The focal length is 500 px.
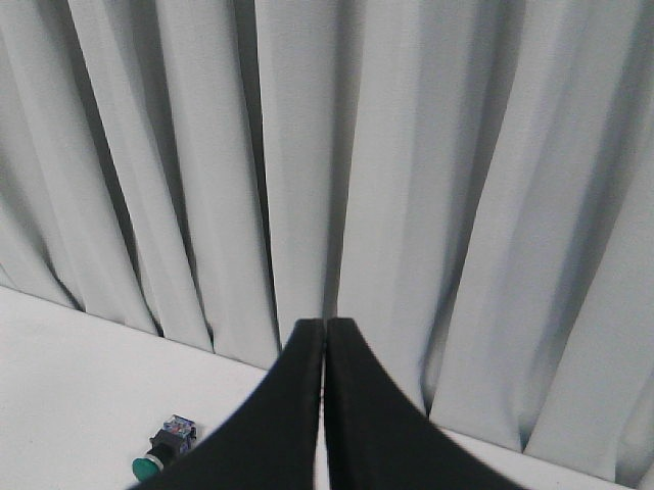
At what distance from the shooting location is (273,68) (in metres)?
0.457

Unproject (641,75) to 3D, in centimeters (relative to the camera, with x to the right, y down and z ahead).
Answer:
(24.4, -12.2, 39.0)

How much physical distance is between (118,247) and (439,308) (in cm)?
46.3

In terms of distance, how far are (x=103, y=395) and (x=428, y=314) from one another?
1.538 feet

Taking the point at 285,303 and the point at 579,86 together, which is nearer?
the point at 579,86

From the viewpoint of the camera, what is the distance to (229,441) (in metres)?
0.066

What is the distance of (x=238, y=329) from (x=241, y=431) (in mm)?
662

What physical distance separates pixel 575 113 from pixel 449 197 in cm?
13.1

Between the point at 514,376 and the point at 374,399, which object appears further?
the point at 514,376

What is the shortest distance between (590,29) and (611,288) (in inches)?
8.78

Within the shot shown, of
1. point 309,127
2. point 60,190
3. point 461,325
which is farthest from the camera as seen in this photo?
point 60,190

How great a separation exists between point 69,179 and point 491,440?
0.632m

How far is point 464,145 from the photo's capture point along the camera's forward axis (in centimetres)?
46.6

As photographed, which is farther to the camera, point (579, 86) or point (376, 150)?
point (376, 150)

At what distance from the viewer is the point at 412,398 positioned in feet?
2.120

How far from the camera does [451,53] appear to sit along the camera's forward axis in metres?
0.413

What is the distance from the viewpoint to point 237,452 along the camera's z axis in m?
0.064

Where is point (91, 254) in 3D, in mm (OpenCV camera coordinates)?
(-346, 32, 756)

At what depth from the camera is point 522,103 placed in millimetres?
396

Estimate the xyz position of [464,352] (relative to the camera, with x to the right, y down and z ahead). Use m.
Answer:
(0.155, 0.132, 0.558)

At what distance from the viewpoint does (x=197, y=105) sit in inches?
20.34

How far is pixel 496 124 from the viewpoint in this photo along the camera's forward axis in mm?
447

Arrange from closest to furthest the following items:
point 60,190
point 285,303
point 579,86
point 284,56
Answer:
point 579,86 < point 284,56 < point 285,303 < point 60,190
